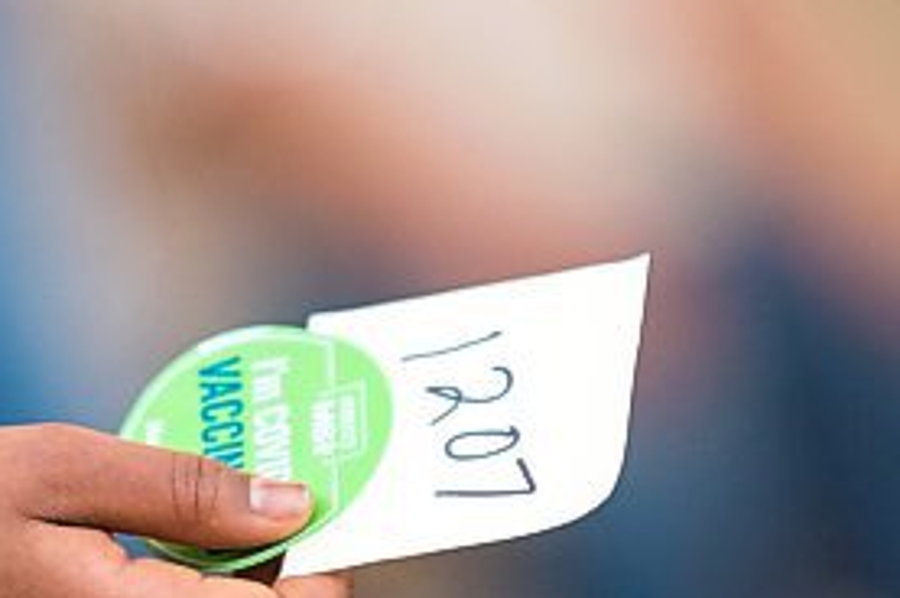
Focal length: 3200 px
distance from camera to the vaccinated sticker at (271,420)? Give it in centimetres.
approximately 74.9 centimetres

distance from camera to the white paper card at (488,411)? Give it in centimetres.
approximately 72.7 centimetres

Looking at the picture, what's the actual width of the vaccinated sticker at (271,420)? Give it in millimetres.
approximately 63 millimetres

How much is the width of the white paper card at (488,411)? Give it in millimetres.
approximately 65 millimetres

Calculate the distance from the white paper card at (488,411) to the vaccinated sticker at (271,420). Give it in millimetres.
approximately 55 millimetres

